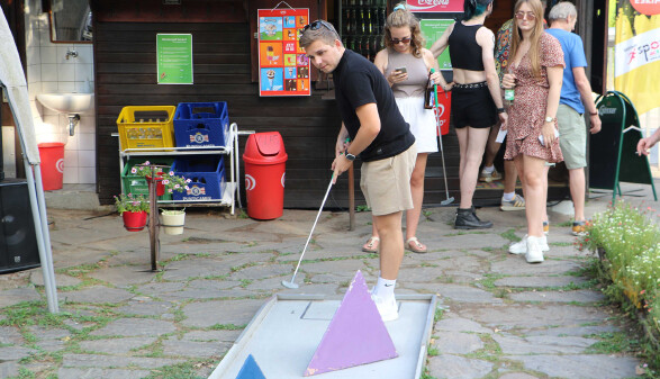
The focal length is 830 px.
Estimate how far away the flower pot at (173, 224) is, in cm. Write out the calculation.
Edges: (173, 210), (173, 235)
Physical size ≈ 20.1 cm
Size in pixels = 235 - 210 = 25 px
Distance from the camera = focal length * physical size / size in pixels = 830 * 20.1 / 25 = 667.3 cm
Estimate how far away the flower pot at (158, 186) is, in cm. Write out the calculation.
Edges: (158, 175), (158, 196)
Physical size ≈ 16.9 cm
Size in pixels = 196 - 175 = 21 px
Distance from the camera = focal length * physical size / size in pixels = 830 * 16.9 / 21 = 668.0 cm
